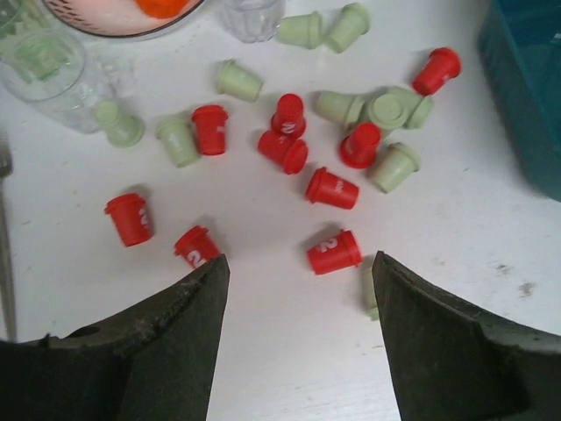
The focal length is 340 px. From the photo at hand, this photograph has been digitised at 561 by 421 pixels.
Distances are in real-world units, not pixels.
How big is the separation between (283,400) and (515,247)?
0.835 feet

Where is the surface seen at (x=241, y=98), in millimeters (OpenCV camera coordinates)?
(-42, -119, 359)

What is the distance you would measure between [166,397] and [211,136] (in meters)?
0.28

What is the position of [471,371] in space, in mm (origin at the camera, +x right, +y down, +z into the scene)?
(37, 31, 66)

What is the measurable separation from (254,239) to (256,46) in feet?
0.71

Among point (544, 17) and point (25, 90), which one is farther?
point (544, 17)

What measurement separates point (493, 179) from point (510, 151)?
3.7cm

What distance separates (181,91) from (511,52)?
0.33 meters

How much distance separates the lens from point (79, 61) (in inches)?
12.01

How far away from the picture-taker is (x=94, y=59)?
1.251ft

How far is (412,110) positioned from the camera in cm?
32.8

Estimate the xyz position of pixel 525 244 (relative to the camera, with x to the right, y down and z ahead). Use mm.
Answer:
(230, 30, 320)

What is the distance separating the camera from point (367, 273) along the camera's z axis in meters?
0.31

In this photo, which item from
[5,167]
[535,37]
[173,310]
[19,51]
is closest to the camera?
[173,310]

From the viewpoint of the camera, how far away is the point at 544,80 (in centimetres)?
36.3

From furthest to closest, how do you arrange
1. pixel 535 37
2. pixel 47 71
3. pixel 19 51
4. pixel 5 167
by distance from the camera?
pixel 535 37 → pixel 5 167 → pixel 47 71 → pixel 19 51

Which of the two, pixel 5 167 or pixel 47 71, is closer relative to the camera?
pixel 47 71

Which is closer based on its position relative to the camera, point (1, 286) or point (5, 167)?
point (1, 286)

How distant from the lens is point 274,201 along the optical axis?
336 millimetres

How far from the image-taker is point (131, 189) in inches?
13.47

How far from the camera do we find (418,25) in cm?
38.6

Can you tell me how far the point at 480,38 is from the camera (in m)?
0.37

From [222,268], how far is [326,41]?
1.063 ft
